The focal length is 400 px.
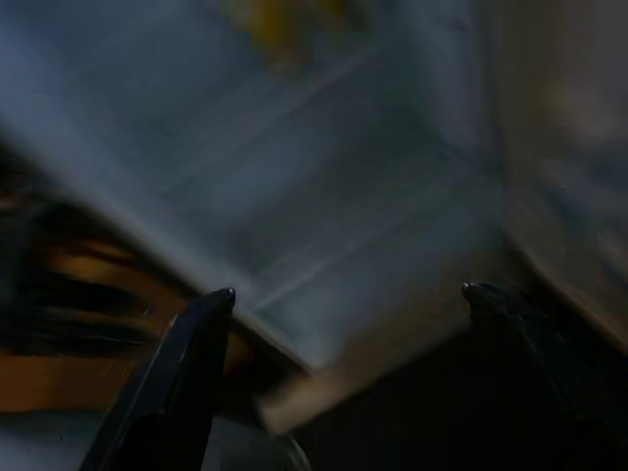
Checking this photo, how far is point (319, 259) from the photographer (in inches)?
23.01

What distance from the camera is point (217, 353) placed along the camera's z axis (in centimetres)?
8.7

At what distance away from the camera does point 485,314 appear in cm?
9.4

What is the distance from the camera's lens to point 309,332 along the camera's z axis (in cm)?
67.9

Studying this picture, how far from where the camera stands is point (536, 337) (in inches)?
3.10

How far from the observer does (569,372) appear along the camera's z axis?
70mm

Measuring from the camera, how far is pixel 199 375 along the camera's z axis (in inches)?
3.04

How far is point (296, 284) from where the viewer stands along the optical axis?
59.3 cm
